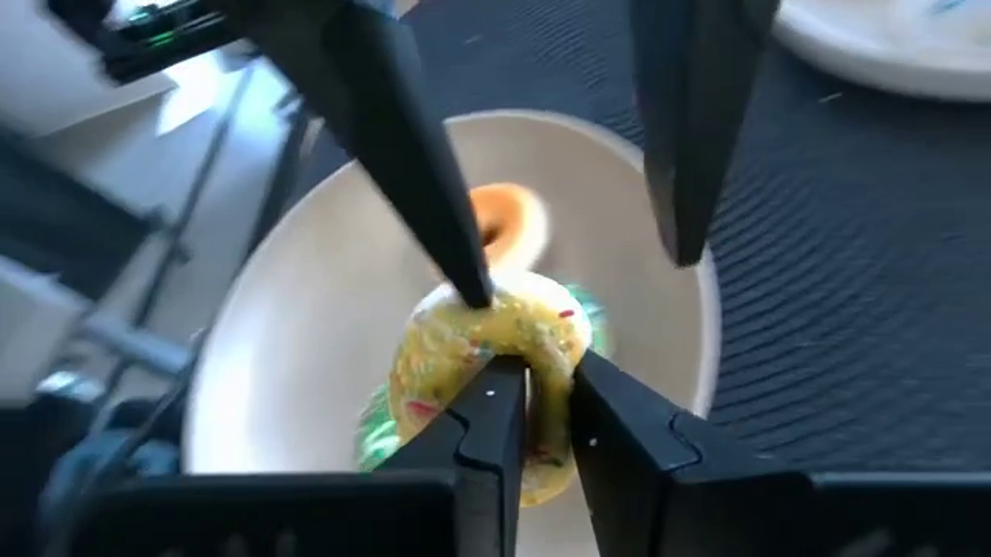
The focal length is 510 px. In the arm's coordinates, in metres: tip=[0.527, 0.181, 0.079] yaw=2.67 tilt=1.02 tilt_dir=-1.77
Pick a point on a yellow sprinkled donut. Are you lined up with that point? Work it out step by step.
Yellow sprinkled donut: at (534, 325)
Going straight down, the gripper lands at: (551, 366)
Offset right in the picture ≈ 0.002 m
Offset up in the picture ≈ 0.001 m
Picture right, in the arm's axes = (cos(yaw), sin(yaw)) = (cos(2.67), sin(2.67)) = (-0.891, 0.454)
Picture up, in the arm's axes = (-sin(yaw), cos(yaw)) = (-0.454, -0.891)
Move = offset right * picture right + offset up * picture up = 0.002 * (-0.891, 0.454) + 0.001 * (-0.454, -0.891) = (-0.002, 0.000) m
Target = tip + move = (0.527, 0.181) + (-0.002, 0.000) = (0.525, 0.181) m
Distance to move = sqrt((-0.002)^2 + 0.000^2) = 0.002 m
Lined up (within 0.02 m)? 0.002 < 0.02, so yes
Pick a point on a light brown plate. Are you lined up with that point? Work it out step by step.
Light brown plate: at (335, 279)
Going straight down, the gripper lands at: (551, 366)
Offset right in the picture ≈ -0.109 m
Offset up in the picture ≈ 0.077 m
Picture right, in the arm's axes = (cos(yaw), sin(yaw)) = (cos(2.67), sin(2.67)) = (-0.891, 0.454)
Picture up, in the arm's axes = (-sin(yaw), cos(yaw)) = (-0.454, -0.891)
Move = offset right * picture right + offset up * picture up = -0.109 * (-0.891, 0.454) + 0.077 * (-0.454, -0.891) = (0.062, -0.118) m
Target = tip + move = (0.527, 0.181) + (0.062, -0.118) = (0.589, 0.063) m
Distance to move = sqrt(0.062^2 + (-0.118)^2) = 0.133 m
Lined up (within 0.02 m)? 0.133 >= 0.02, so no
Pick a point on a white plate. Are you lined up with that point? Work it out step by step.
White plate: at (906, 47)
Going straight down, the gripper lands at: (551, 366)
Offset right in the picture ≈ 0.118 m
Offset up in the picture ≈ 0.116 m
Picture right, in the arm's axes = (cos(yaw), sin(yaw)) = (cos(2.67), sin(2.67)) = (-0.891, 0.454)
Picture up, in the arm's axes = (-sin(yaw), cos(yaw)) = (-0.454, -0.891)
Move = offset right * picture right + offset up * picture up = 0.118 * (-0.891, 0.454) + 0.116 * (-0.454, -0.891) = (-0.158, -0.050) m
Target = tip + move = (0.527, 0.181) + (-0.158, -0.050) = (0.369, 0.131) m
Distance to move = sqrt((-0.158)^2 + (-0.050)^2) = 0.166 m
Lined up (within 0.02 m)? 0.166 >= 0.02, so no
